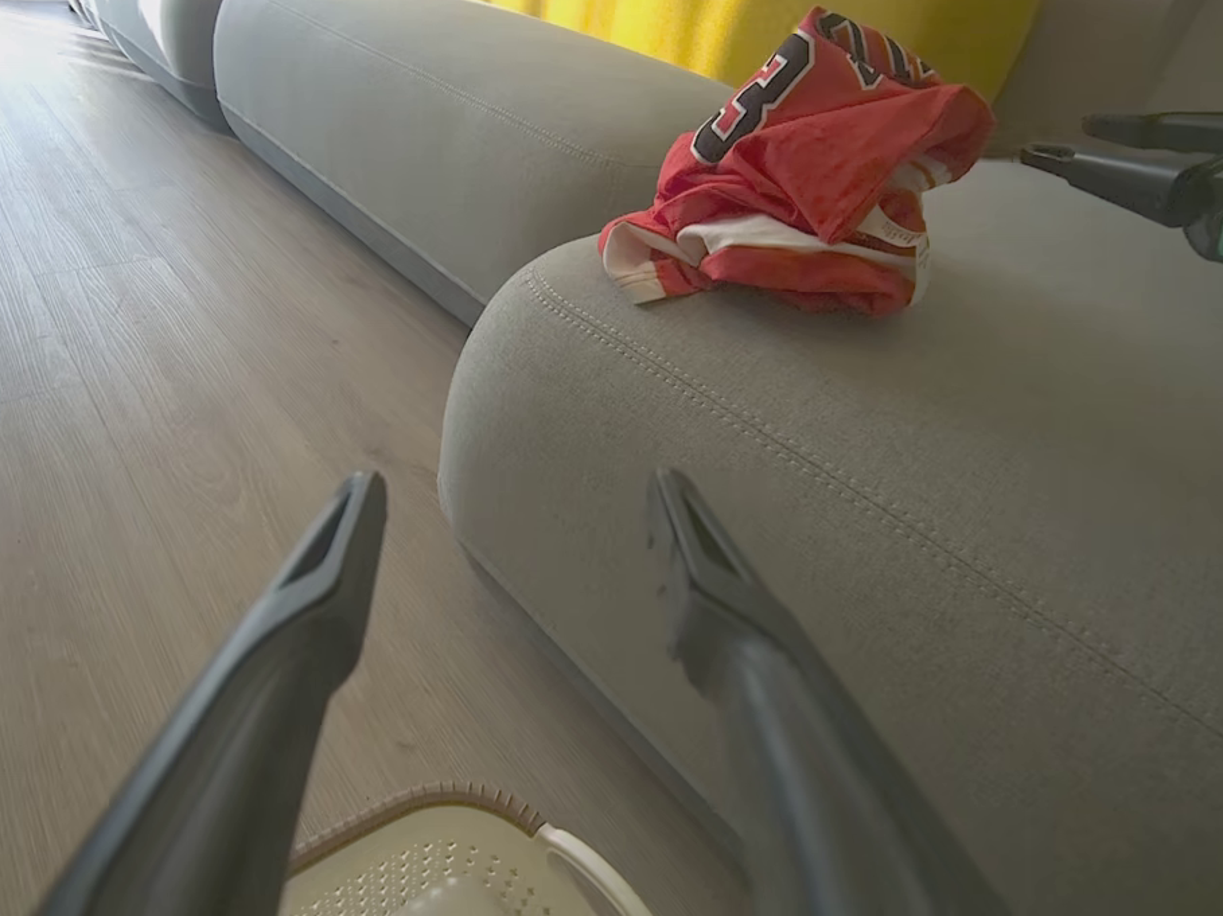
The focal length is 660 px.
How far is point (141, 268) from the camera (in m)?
1.02
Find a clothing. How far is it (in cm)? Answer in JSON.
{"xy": [807, 190], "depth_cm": 34.3}
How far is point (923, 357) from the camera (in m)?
0.36
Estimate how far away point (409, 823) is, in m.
0.34
